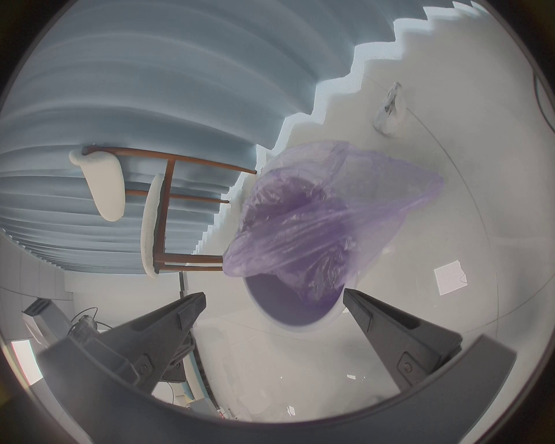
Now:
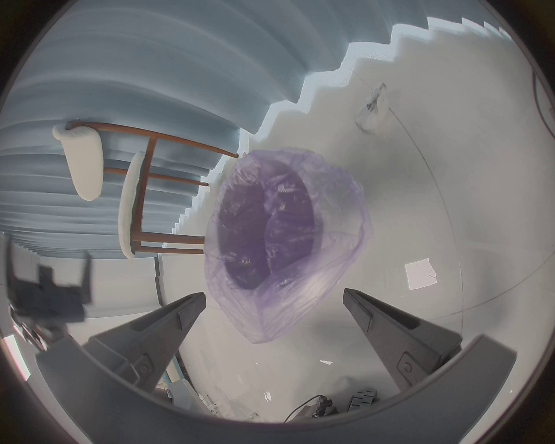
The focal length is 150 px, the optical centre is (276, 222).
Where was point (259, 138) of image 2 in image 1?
[276, 152]
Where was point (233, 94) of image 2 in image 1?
[246, 111]
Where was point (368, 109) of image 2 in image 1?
[386, 112]
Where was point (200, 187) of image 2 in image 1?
[221, 205]
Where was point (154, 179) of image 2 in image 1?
[175, 199]
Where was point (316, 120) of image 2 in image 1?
[332, 129]
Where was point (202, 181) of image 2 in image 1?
[223, 198]
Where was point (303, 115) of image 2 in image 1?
[319, 126]
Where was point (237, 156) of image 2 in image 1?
[255, 172]
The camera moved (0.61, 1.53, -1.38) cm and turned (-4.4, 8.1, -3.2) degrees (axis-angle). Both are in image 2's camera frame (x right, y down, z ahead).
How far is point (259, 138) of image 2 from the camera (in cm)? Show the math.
Match in image 1: (276, 152)
Lens distortion: too large to triangulate
Depth ≈ 58.9 cm
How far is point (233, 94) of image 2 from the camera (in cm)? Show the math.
Match in image 1: (246, 111)
Lens distortion: too large to triangulate
Depth ≈ 41.5 cm
